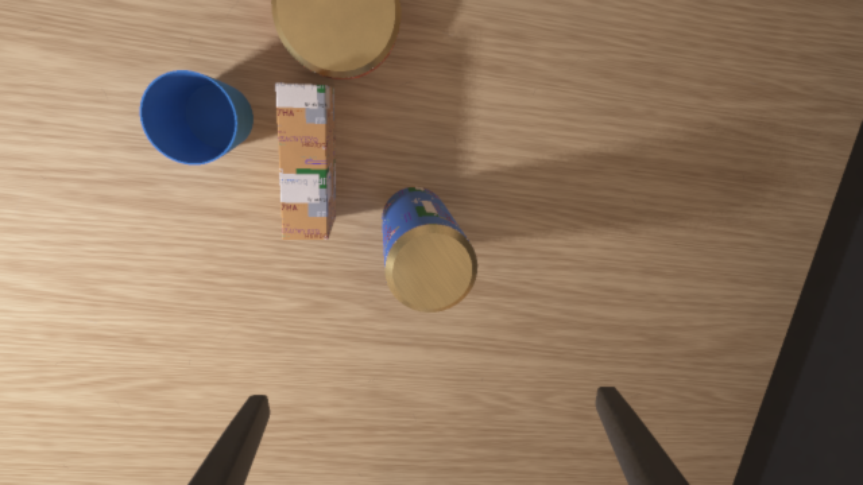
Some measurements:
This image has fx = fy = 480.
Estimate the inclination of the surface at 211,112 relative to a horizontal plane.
0°
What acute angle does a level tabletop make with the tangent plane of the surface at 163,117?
86°
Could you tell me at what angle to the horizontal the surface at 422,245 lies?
0°
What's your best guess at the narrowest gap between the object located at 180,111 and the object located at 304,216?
2.5 cm
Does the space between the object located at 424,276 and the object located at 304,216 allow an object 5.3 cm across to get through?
nope
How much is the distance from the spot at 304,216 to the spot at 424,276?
10.0 cm
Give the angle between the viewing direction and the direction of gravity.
17°
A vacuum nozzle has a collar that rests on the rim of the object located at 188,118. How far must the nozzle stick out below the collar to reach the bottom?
5.9 cm
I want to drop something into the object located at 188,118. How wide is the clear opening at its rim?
5.5 cm
